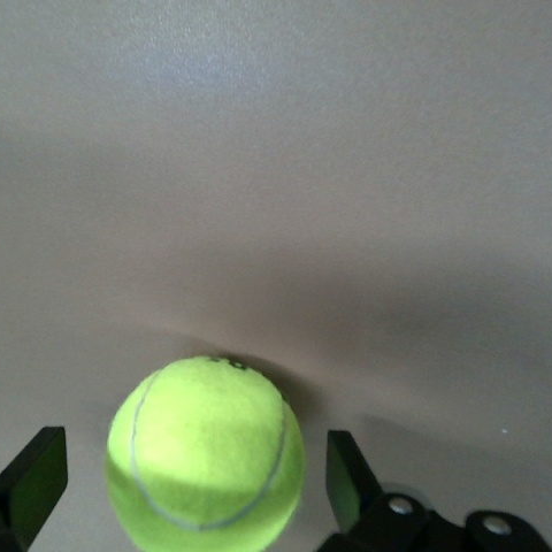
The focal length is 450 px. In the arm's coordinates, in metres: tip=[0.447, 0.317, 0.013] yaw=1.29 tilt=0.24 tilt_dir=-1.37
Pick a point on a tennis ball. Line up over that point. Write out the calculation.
Tennis ball: pixel (205, 462)
Where the gripper would land: (200, 439)
Offset right in the picture ≈ 0.011 m
Offset up in the picture ≈ 0.015 m, after correcting for the viewing angle (in raw pixels, the point is below the landing spot)
Picture right, in the arm's axes = (cos(yaw), sin(yaw)) = (cos(1.29), sin(1.29)) = (0.277, 0.961)
Picture up, in the arm's axes = (-sin(yaw), cos(yaw)) = (-0.961, 0.277)
Move = offset right × picture right + offset up × picture up = 0.011 × (0.277, 0.961) + 0.015 × (-0.961, 0.277) = (-0.011, 0.015) m
Goal = tip + move = (0.447, 0.317) + (-0.011, 0.015) = (0.436, 0.332) m
Distance to move = √((-0.011)² + 0.015²) = 0.019 m
Lined up already (within 0.02 m)? 0.019 < 0.02, so yes
